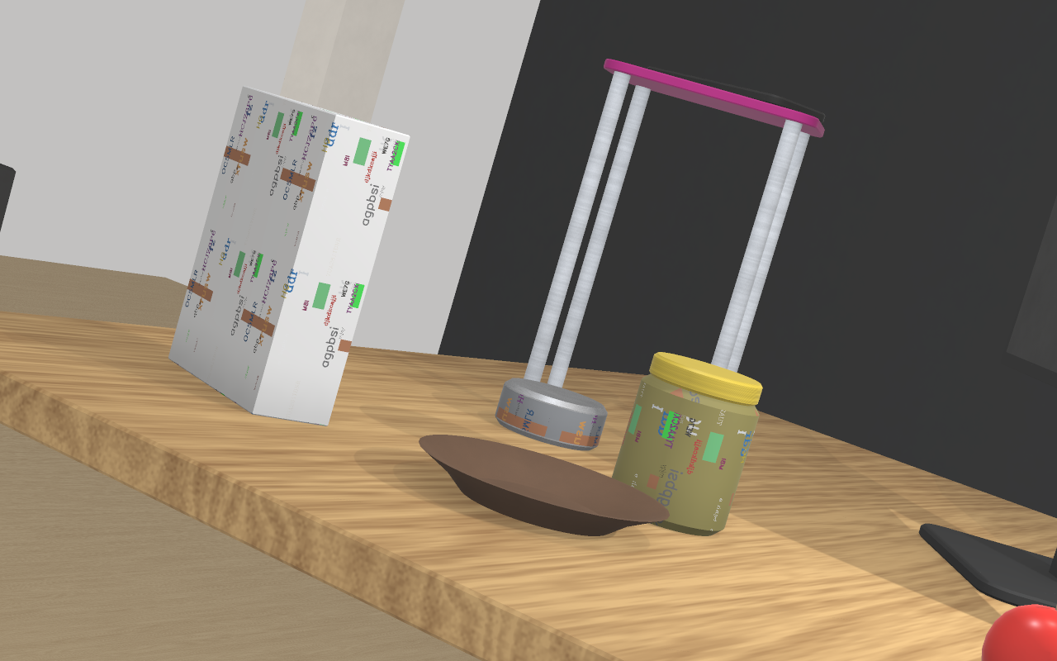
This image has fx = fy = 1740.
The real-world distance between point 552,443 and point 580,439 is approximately 2.3 centimetres.
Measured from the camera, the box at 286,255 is 111.5 centimetres away.
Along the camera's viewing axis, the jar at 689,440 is 113.1 centimetres out.
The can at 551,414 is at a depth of 133.6 centimetres.
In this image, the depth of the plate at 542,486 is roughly 113.1 centimetres.
